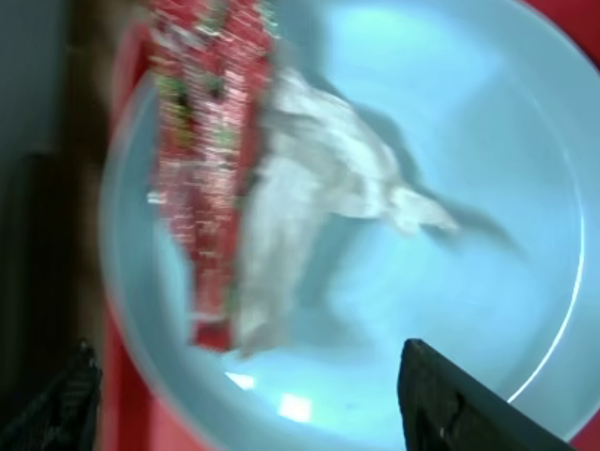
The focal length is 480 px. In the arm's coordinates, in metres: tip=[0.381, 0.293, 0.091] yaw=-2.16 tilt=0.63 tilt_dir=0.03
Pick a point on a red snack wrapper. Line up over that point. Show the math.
Red snack wrapper: pixel (212, 35)
Where the gripper would land: (347, 294)
Gap right in the image ≈ -0.045 m
Gap up in the image ≈ 0.098 m
Image right, in the arm's axes = (cos(yaw), sin(yaw)) = (cos(-2.16), sin(-2.16)) = (-0.556, -0.831)
Image up, in the arm's axes = (-sin(yaw), cos(yaw)) = (0.831, -0.556)
Move = gap right · image right + gap up · image up = -0.045 · (-0.556, -0.831) + 0.098 · (0.831, -0.556) = (0.106, -0.017) m
New position = tip + move = (0.381, 0.293) + (0.106, -0.017) = (0.487, 0.276) m
Length of the move = √(0.106² + (-0.017)²) = 0.107 m
Lined up already (within 0.02 m)? 0.107 ≥ 0.02, so no
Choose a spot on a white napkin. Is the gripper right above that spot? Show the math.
White napkin: pixel (330, 167)
Where the gripper would land: (347, 294)
Gap right in the image ≈ -0.003 m
Gap up in the image ≈ 0.047 m
Image right, in the arm's axes = (cos(yaw), sin(yaw)) = (cos(-2.16), sin(-2.16)) = (-0.556, -0.831)
Image up, in the arm's axes = (-sin(yaw), cos(yaw)) = (0.831, -0.556)
Move = gap right · image right + gap up · image up = -0.003 · (-0.556, -0.831) + 0.047 · (0.831, -0.556) = (0.041, -0.024) m
New position = tip + move = (0.381, 0.293) + (0.041, -0.024) = (0.422, 0.269) m
Length of the move = √(0.041² + (-0.024)²) = 0.048 m
Lined up (within 0.02 m)? 0.048 ≥ 0.02, so no
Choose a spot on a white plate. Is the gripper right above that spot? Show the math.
White plate: pixel (466, 78)
Where the gripper would land: (347, 294)
Gap right in the image ≈ 0.043 m
Gap up in the image ≈ 0.077 m
Image right, in the arm's axes = (cos(yaw), sin(yaw)) = (cos(-2.16), sin(-2.16)) = (-0.556, -0.831)
Image up, in the arm's axes = (-sin(yaw), cos(yaw)) = (0.831, -0.556)
Move = gap right · image right + gap up · image up = 0.043 · (-0.556, -0.831) + 0.077 · (0.831, -0.556) = (0.040, -0.079) m
New position = tip + move = (0.381, 0.293) + (0.040, -0.079) = (0.421, 0.214) m
Length of the move = √(0.040² + (-0.079)²) = 0.089 m
Lined up (within 0.02 m)? 0.089 ≥ 0.02, so no
